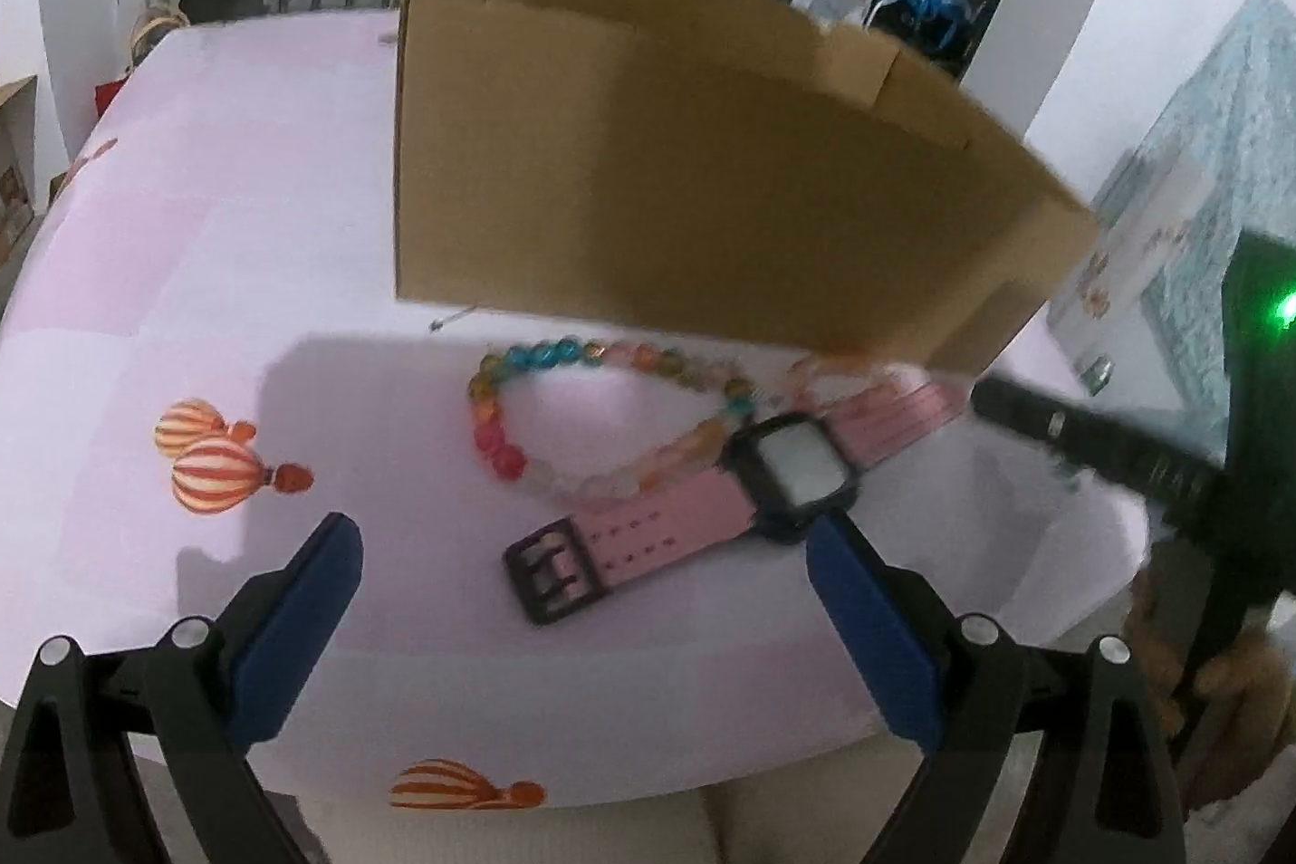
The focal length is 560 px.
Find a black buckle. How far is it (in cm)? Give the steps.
Location: (549, 566)
Edges: (516, 592), (589, 554)
Size in the image = sqrt((589 - 516)^2 + (592 - 554)^2) = 82 px
Physical size ≈ 2.2 cm
Distance from the camera = focal length * physical size / size in the image = 560 * 2.2 / 82 = 15.0 cm
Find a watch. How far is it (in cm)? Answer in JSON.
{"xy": [791, 468], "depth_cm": 17.6}
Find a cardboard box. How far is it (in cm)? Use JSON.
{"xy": [625, 141], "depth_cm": 15.5}
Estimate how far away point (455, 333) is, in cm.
20.1
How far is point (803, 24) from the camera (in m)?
0.308
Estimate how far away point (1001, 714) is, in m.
0.045
